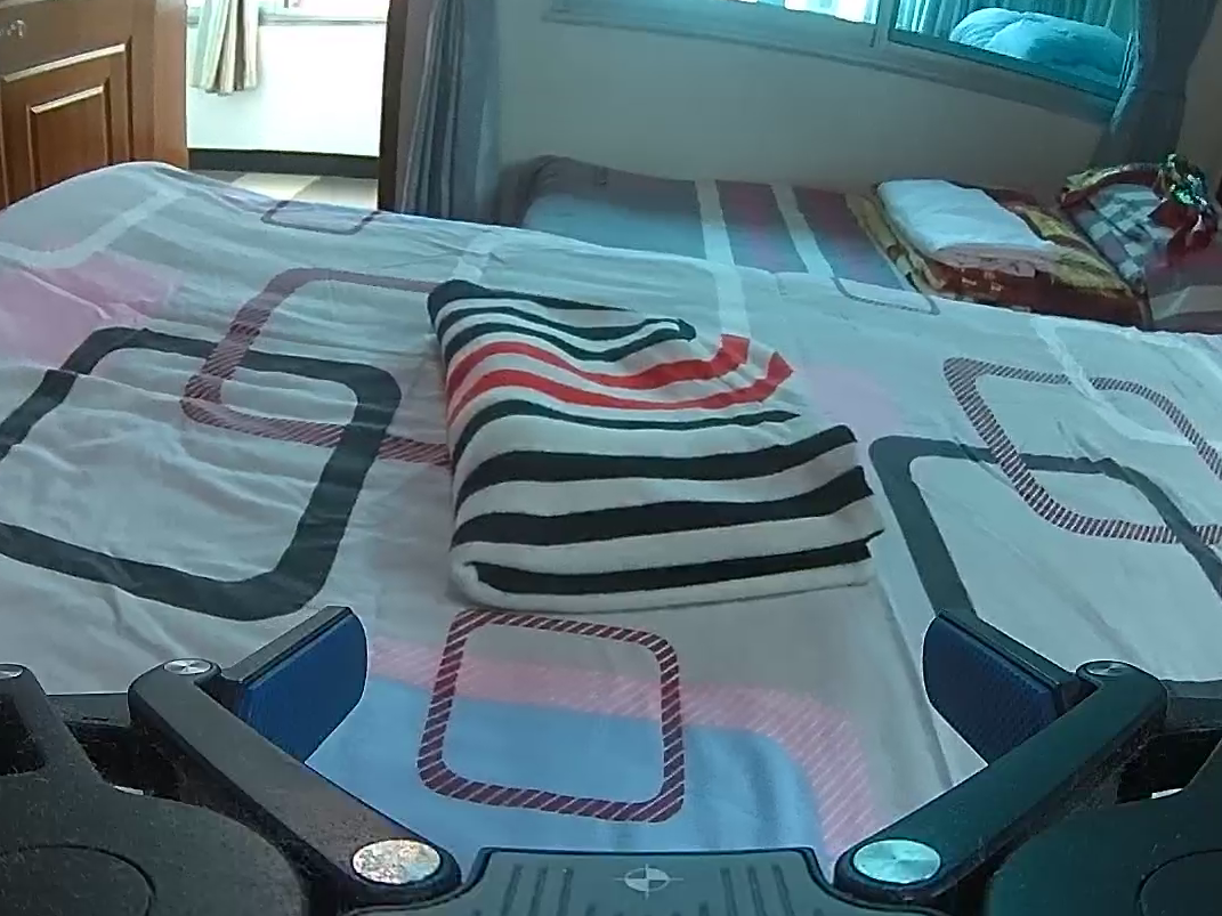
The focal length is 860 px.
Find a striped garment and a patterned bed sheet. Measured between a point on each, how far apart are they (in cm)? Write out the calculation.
Striped garment: at (648, 456), depth ≈ 47.3 cm
Patterned bed sheet: at (112, 445), depth ≈ 47.9 cm
Difference in the image plane ≈ 35.0 cm
Depth difference = 47.9 - 47.3 = 0.6 cm
Total distance = √(difference in the image plane² + depth difference²) = √(35.0² + 0.6²) = 35.0 cm
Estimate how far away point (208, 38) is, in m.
3.299
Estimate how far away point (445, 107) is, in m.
2.008
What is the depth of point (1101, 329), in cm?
92.7
